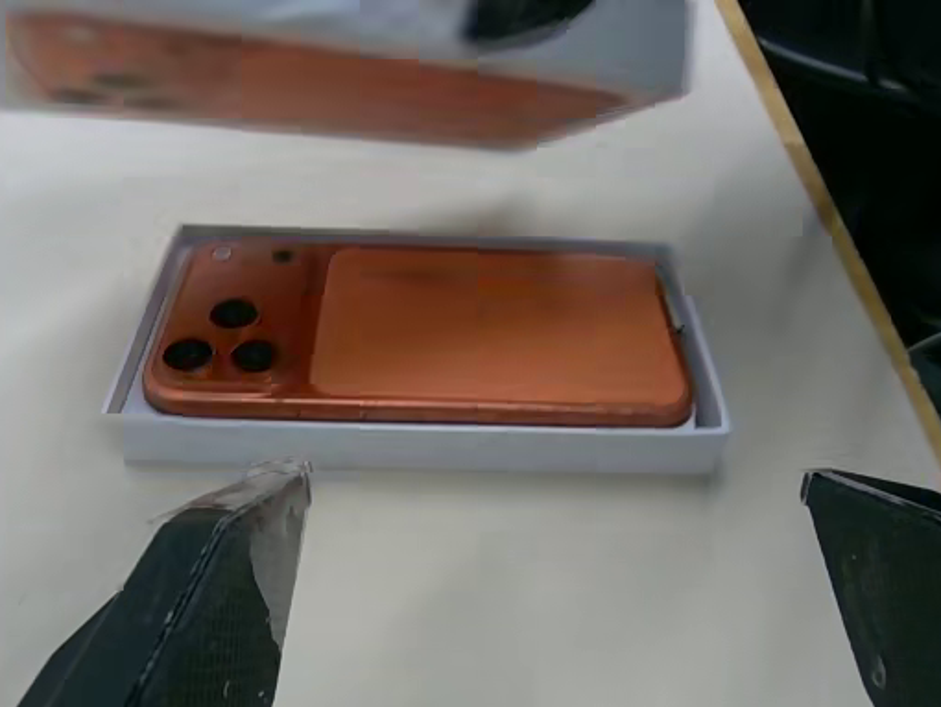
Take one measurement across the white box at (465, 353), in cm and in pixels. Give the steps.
True size ≈ 17.5 cm
Opposite edges: (132, 343), (711, 362)
Size in pixels = sqrt((711 - 132)^2 + (362 - 343)^2) = 579 px
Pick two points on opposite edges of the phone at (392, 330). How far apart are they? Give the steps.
True size ≈ 15.7 cm
Opposite edges: (160, 325), (677, 337)
Size in pixels = sqrt((677 - 160)^2 + (337 - 325)^2) = 517 px
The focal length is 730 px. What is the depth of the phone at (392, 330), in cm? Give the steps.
Depth = focal length * true size / size in pixels = 730 * 15.7 / 517 = 22.2 cm
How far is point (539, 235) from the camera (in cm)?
27.2
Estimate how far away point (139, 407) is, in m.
0.21
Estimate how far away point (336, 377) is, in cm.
20.6
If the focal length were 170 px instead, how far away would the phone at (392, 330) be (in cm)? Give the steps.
Depth = focal length * true size / size in pixels = 170 * 15.7 / 517 = 5.2 cm
